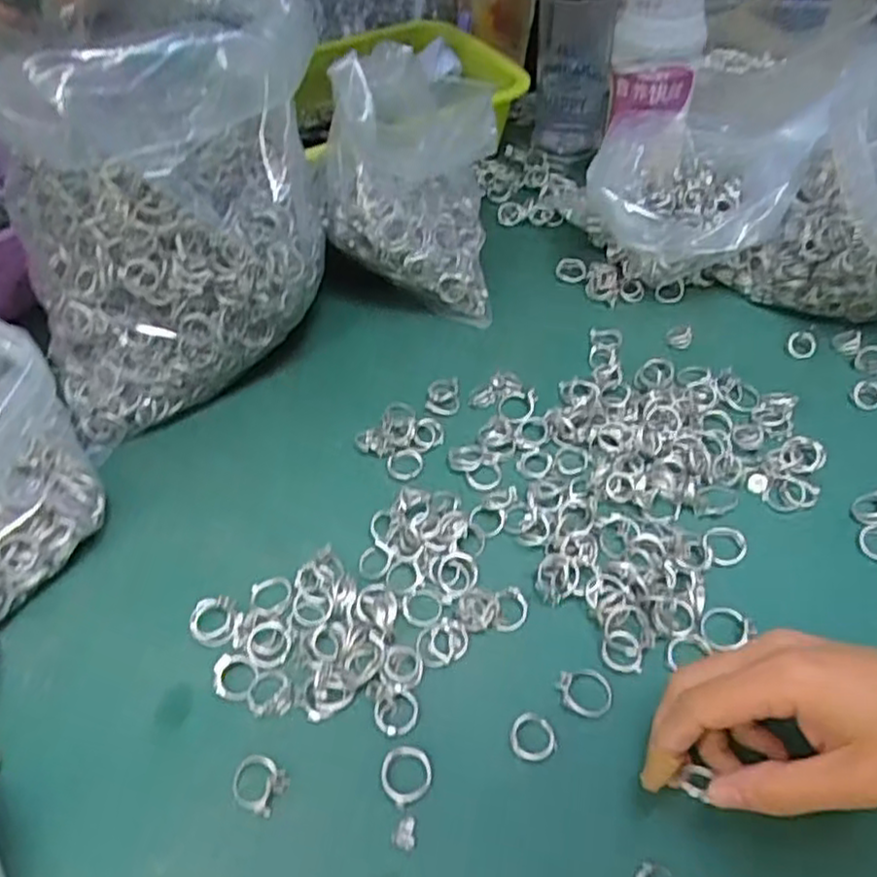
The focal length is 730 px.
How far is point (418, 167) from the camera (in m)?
0.476
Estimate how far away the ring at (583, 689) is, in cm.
34.8
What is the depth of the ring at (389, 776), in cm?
32.7
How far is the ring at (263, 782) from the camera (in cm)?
32.8
